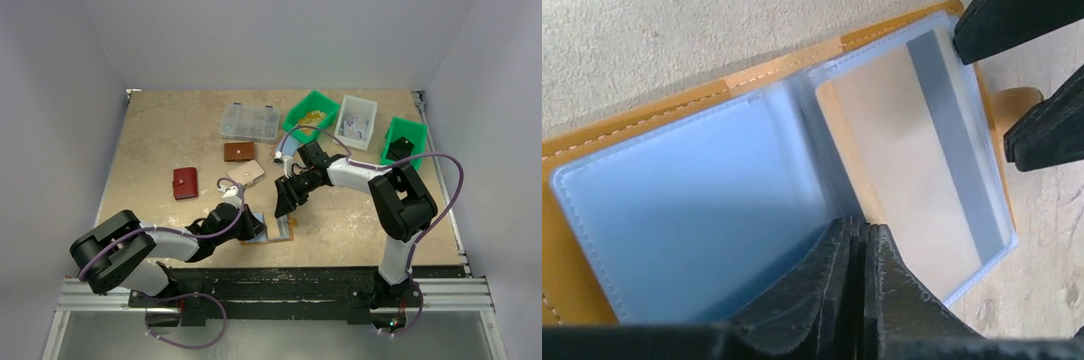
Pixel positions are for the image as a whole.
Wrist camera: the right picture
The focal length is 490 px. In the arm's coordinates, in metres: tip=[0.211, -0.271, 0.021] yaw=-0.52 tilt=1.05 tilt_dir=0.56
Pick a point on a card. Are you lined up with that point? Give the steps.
Card: at (915, 160)
Going straight down, the gripper lands at: (835, 227)
Error right in the picture ≈ 0.018 m
Error up in the picture ≈ 0.022 m
Picture right, in the arm's axes = (cos(yaw), sin(yaw)) = (cos(-0.52), sin(-0.52)) = (0.868, -0.497)
Picture up, in the arm's axes = (-sin(yaw), cos(yaw)) = (0.497, 0.868)
Move = error right * picture right + error up * picture up = 0.018 * (0.868, -0.497) + 0.022 * (0.497, 0.868) = (0.027, 0.010) m
Target = tip + move = (0.211, -0.271) + (0.027, 0.010) = (0.238, -0.261) m
Distance to move = sqrt(0.027^2 + 0.010^2) = 0.029 m
Lined up (within 0.02 m)? 0.029 >= 0.02, so no
